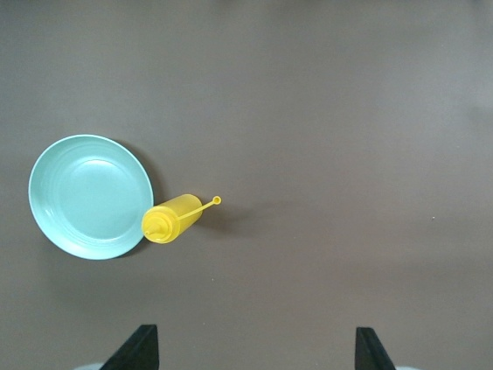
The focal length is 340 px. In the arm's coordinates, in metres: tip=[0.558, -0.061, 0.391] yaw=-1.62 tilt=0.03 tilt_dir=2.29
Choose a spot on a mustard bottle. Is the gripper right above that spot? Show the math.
Mustard bottle: pixel (172, 219)
Going straight down, the gripper lands at: (278, 214)
Error right in the picture ≈ -0.126 m
Error up in the picture ≈ 0.017 m
Picture right, in the arm's axes = (cos(yaw), sin(yaw)) = (cos(-1.62), sin(-1.62)) = (-0.049, -0.999)
Picture up, in the arm's axes = (-sin(yaw), cos(yaw)) = (0.999, -0.049)
Move = error right × picture right + error up × picture up = -0.126 × (-0.049, -0.999) + 0.017 × (0.999, -0.049) = (0.023, 0.125) m
New position = tip + move = (0.558, -0.061) + (0.023, 0.125) = (0.581, 0.064) m
Length of the move = √(0.023² + 0.125²) = 0.127 m
Lined up (within 0.02 m)? 0.127 ≥ 0.02, so no
